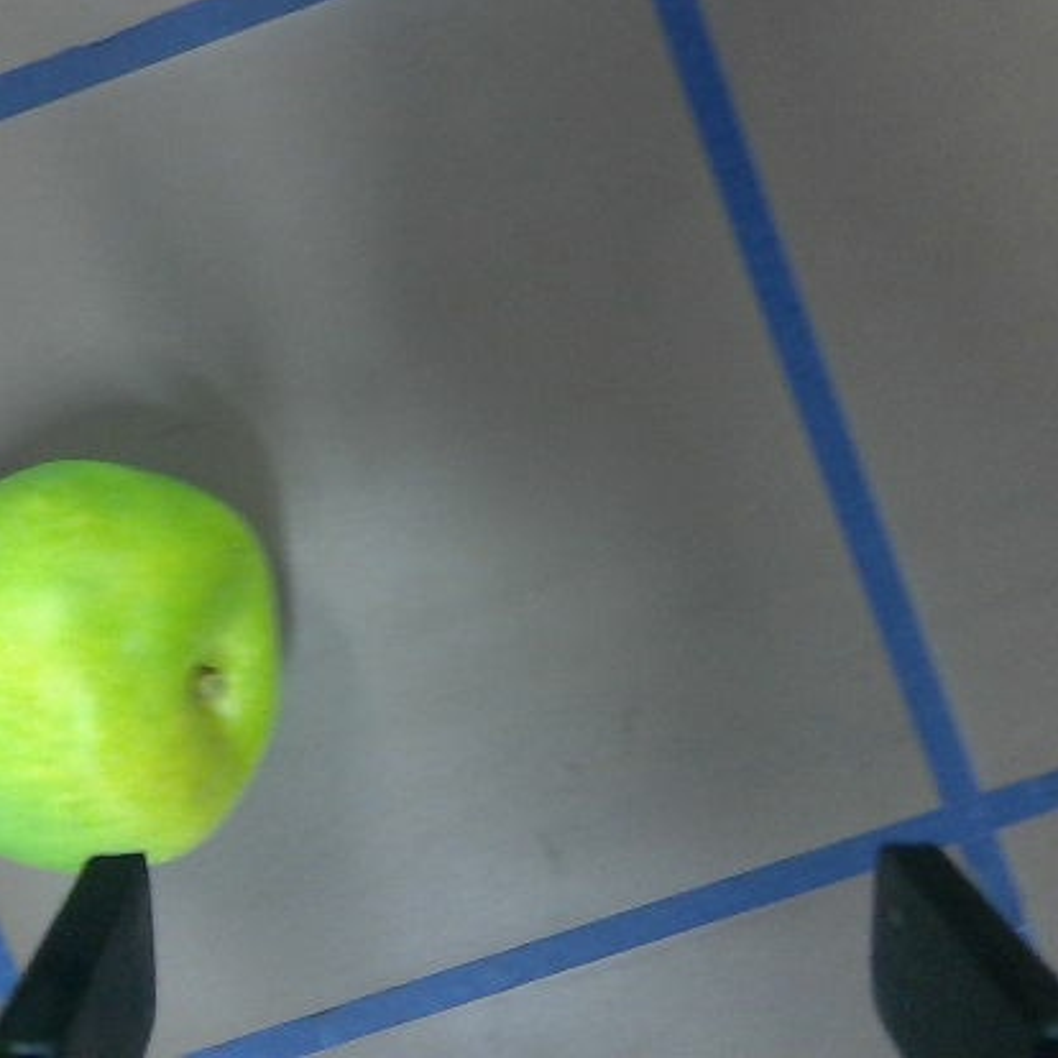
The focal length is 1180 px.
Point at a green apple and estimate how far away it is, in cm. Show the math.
Pixel: (75, 663)
Endpoints: (72, 461), (72, 870)
Size in pixels = 870 - 461 = 409 px
Real size: about 8.2 cm
Distance = focal length * real size / size in pixels = 1180 * 8.2 / 409 = 23.7 cm
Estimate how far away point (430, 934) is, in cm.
29.2
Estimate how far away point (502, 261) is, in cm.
27.2
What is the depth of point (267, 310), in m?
0.273
